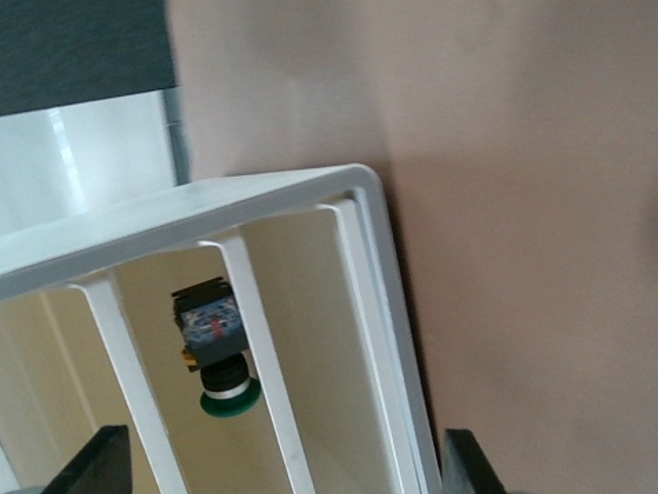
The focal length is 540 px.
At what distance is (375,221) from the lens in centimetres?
29.9

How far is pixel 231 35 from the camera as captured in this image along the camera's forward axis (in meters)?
0.46

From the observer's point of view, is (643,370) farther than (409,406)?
No

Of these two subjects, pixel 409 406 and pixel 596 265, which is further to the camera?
pixel 409 406

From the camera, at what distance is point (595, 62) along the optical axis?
174 millimetres

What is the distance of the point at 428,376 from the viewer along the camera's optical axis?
0.33 meters

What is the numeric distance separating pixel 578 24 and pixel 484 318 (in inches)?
5.40

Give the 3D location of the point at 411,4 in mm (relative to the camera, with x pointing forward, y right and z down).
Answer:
(245, 38, -110)

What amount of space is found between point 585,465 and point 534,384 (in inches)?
1.50

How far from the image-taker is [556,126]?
0.19m

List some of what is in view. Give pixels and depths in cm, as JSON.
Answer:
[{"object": "green-capped button", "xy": [218, 356], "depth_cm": 30.9}]

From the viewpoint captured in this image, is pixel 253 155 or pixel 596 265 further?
pixel 253 155

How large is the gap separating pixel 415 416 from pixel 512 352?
99mm

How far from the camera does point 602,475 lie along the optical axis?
21.9 cm

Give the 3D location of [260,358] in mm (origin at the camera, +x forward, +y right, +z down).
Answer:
(282, -37, 59)

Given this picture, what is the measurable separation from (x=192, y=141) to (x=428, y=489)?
514 millimetres

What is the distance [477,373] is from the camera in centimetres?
27.8

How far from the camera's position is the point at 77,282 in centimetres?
24.3
